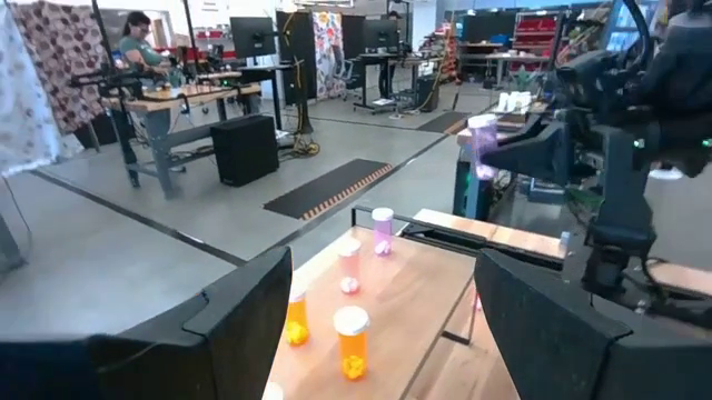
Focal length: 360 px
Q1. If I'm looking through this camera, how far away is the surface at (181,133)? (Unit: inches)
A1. roughly 131.4 in

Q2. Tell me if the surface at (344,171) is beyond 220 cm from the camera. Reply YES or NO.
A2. YES

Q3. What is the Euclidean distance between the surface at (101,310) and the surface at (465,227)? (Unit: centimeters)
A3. roughly 195.4 cm

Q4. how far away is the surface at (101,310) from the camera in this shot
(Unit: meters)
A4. roughly 1.865 m

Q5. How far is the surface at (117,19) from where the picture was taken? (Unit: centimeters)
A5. roughly 357.7 cm

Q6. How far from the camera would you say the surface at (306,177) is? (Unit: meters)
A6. roughly 3.605 m

